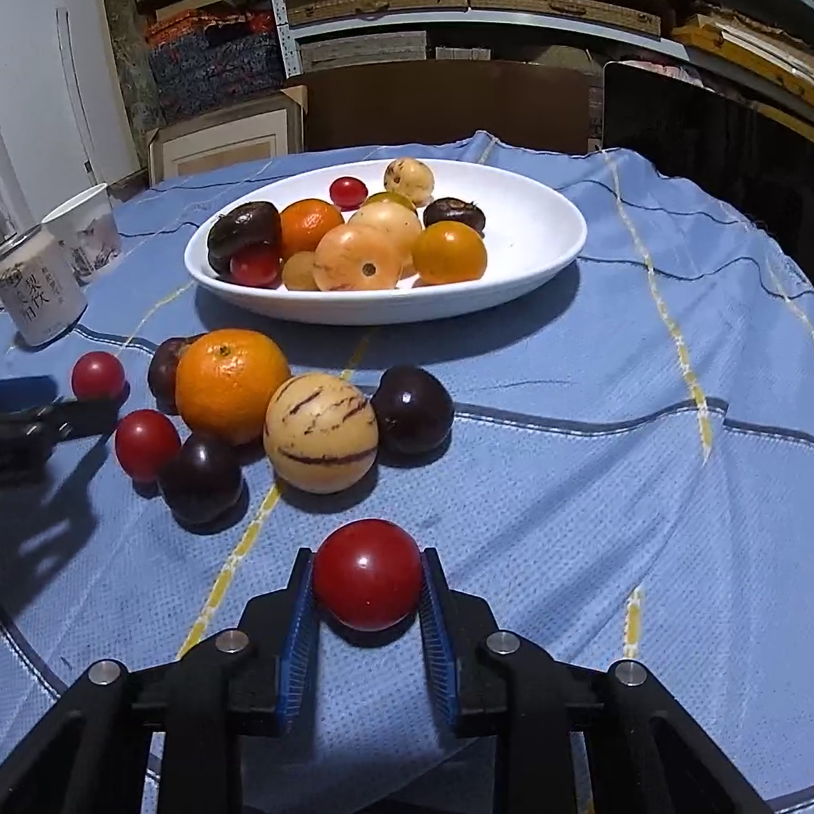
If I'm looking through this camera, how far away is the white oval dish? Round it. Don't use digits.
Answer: twenty-five centimetres
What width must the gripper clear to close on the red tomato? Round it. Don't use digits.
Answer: three centimetres
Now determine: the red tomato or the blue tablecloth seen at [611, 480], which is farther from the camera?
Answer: the blue tablecloth
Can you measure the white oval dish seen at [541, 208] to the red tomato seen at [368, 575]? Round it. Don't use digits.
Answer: twenty-eight centimetres
